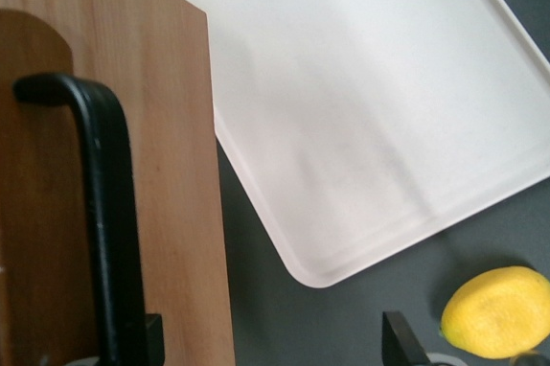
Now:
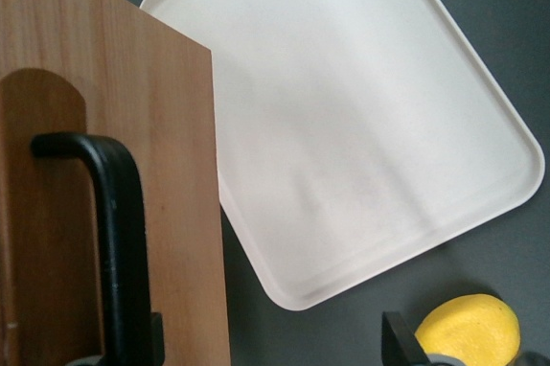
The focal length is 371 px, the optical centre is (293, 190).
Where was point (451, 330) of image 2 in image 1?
[485, 303]
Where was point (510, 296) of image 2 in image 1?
[547, 268]
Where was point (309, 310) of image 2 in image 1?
[332, 287]
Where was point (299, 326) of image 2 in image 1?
[321, 303]
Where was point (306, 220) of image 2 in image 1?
[327, 194]
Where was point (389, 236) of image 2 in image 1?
[416, 208]
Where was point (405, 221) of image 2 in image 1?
[433, 193]
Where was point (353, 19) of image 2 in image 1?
out of view
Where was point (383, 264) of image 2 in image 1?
[410, 238]
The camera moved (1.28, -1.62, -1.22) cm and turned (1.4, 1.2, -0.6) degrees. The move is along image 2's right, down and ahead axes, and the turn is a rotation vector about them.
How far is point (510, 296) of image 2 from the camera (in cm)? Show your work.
Match in image 1: (547, 268)
Lens distortion: small
With the camera's turn undone = (547, 268) rotated by (-1.4, -1.2, 0.6) degrees = (536, 279)
Parallax in x = 536 - 510 = 26 px
Pixels from centre = 536 - 293 = 243 px
Depth = (focal length * move right - pixels from centre * move ahead) / parallax = (371 * 1.28 - 243 * (-1.22)) / 26 = (474.88 - (-296.46)) / 26 = 771.34 / 26 = 29.7 cm
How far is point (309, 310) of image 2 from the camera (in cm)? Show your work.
Match in image 1: (332, 287)
Lens distortion: small
With the camera's turn undone = (332, 287) rotated by (-1.4, -1.2, 0.6) degrees = (323, 297)
Parallax in x = 323 - 309 = 14 px
Pixels from centre = 323 - 293 = 30 px
Depth = (focal length * move right - pixels from centre * move ahead) / parallax = (371 * 1.28 - 30 * (-1.22)) / 14 = (474.88 - (-36.6)) / 14 = 511.48 / 14 = 36.5 cm
